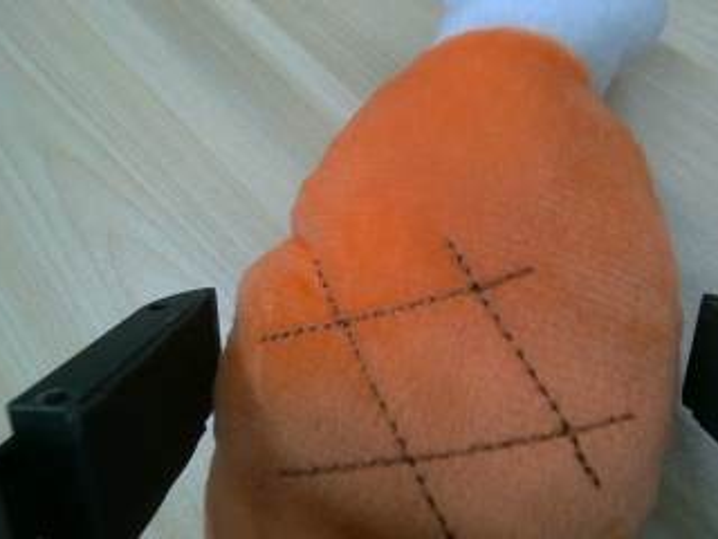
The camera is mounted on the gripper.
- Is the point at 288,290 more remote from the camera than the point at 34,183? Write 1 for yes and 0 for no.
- 0
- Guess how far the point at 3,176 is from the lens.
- 163 millimetres
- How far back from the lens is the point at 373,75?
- 139 millimetres
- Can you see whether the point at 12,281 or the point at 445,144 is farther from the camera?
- The point at 12,281
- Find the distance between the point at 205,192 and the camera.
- 143 millimetres
